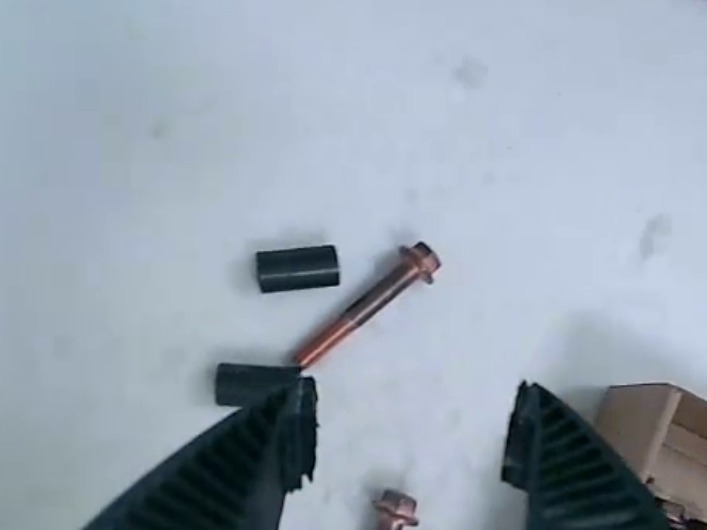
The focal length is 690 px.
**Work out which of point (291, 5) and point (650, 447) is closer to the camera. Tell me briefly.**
Closer: point (650, 447)

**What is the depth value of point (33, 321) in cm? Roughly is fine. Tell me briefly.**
Depth: 28 cm.

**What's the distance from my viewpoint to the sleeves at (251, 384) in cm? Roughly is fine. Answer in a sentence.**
I'd say 27 cm.

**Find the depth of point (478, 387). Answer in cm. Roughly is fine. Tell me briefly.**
Estimated at 29 cm.

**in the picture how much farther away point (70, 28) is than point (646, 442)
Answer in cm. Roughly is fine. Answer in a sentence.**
Point (70, 28) sits 6 cm further back.

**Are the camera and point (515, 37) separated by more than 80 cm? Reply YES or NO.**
NO.

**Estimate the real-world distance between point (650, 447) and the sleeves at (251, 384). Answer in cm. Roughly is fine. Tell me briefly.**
Roughly 15 cm.

